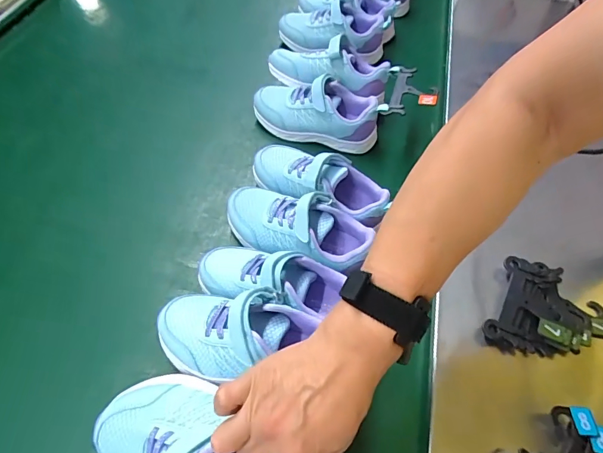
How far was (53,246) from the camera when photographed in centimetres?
47.1

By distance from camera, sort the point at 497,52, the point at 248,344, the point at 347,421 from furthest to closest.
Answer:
the point at 497,52 → the point at 248,344 → the point at 347,421

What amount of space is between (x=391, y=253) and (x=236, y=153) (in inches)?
14.98

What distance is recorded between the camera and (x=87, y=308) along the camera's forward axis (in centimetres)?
47.9

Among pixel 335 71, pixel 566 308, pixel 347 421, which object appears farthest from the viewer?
pixel 335 71

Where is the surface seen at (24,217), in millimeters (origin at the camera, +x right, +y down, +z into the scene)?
(-351, -12, 503)

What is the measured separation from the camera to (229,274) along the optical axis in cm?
41.3

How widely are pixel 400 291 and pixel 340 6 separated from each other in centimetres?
60.2

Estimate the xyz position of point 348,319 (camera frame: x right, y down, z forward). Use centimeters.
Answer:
(3.2, 6.3, 26.8)

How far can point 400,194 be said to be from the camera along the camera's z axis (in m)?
0.286

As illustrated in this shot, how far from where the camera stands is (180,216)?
509 mm

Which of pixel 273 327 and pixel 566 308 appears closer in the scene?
pixel 273 327

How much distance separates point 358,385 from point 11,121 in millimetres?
673

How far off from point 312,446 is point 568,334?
0.298m

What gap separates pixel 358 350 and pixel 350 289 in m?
0.040

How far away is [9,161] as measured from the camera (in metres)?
0.581

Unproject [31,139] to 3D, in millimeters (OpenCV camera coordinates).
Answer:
(-415, -134, 608)

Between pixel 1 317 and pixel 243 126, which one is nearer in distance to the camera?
pixel 1 317

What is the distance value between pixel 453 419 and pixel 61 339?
459mm

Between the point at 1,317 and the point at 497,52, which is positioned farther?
the point at 497,52

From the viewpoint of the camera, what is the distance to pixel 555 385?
1.388ft

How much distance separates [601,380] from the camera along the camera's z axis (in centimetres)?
40.8

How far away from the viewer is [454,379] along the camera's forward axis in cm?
45.4
